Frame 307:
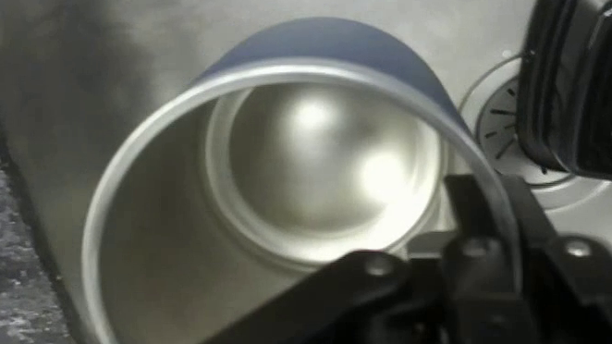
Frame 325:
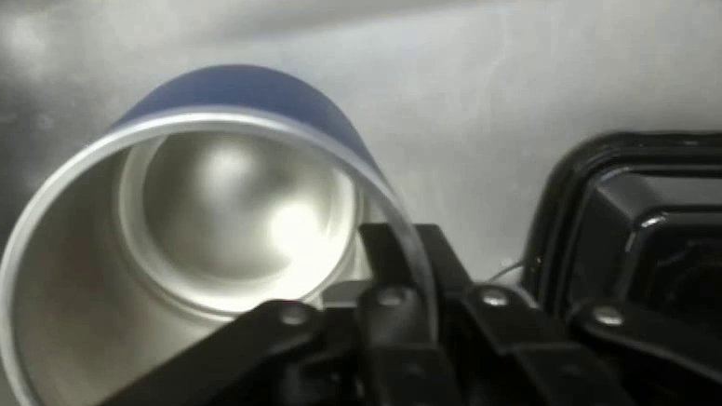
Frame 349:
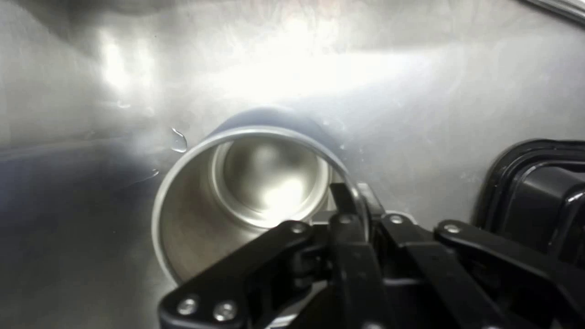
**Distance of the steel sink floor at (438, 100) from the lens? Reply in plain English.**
Close to 9.0 in.

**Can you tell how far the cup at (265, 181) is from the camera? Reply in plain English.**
About 9.3 in.

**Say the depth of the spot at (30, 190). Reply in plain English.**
Roughly 7.1 in.

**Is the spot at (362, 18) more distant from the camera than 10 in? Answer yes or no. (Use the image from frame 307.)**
yes

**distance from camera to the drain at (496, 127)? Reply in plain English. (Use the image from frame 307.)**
The drain at (496, 127) sits about 16.6 in away.

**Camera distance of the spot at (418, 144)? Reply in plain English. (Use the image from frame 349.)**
Close to 9.2 in.

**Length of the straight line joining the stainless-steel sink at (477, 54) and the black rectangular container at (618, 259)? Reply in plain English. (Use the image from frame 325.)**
Straight line: 4.3 in.

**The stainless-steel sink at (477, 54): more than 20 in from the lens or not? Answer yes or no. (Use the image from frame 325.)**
no

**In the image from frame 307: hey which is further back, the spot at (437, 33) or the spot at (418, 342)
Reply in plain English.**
That's the spot at (437, 33).

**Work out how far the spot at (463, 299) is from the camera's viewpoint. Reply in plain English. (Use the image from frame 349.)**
Around 3.1 in.

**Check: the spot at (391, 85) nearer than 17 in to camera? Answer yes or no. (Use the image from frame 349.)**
yes

